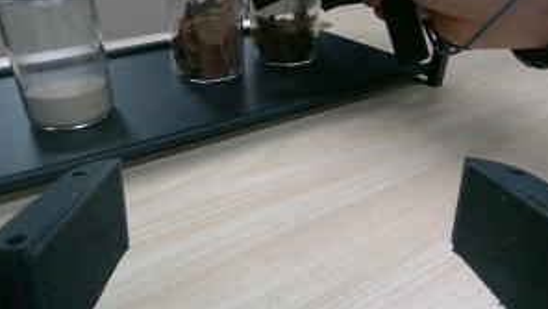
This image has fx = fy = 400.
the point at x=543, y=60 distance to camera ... 24.9cm
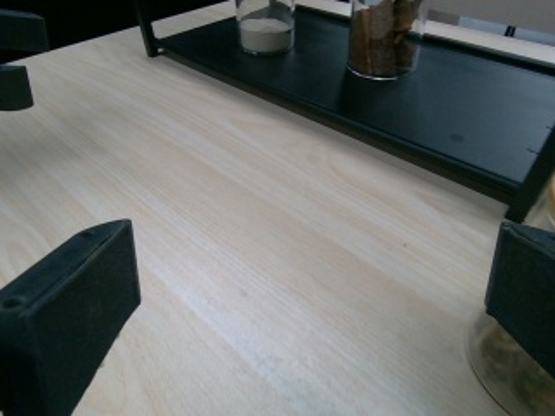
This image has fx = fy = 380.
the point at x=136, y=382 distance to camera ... 15.5cm
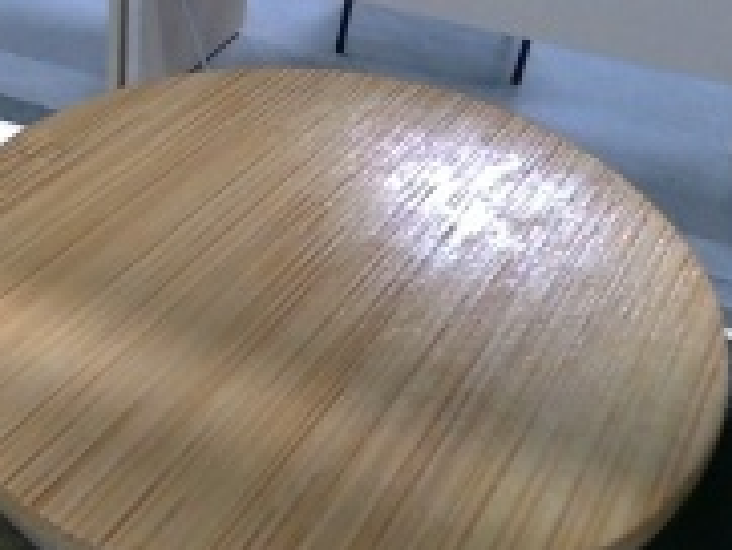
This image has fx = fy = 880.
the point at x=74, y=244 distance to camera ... 6.3cm
